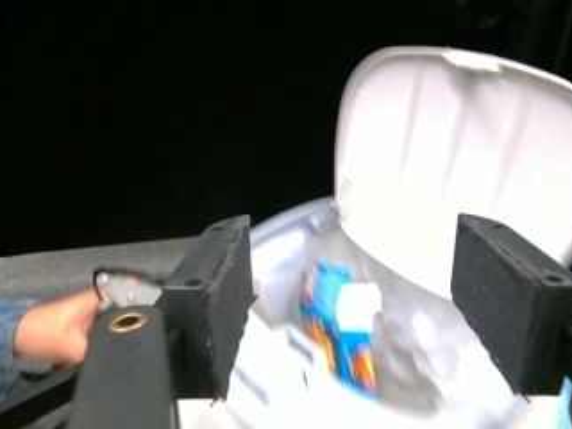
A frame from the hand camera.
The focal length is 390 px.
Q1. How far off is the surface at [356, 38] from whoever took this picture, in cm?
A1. 121.2

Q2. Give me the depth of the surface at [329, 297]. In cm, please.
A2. 27.6

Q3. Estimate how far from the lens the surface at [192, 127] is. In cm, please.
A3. 127.8

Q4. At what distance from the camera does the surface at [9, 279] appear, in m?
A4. 1.437

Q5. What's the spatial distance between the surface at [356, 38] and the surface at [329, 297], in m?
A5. 1.138

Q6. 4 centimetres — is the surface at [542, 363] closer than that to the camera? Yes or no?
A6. No

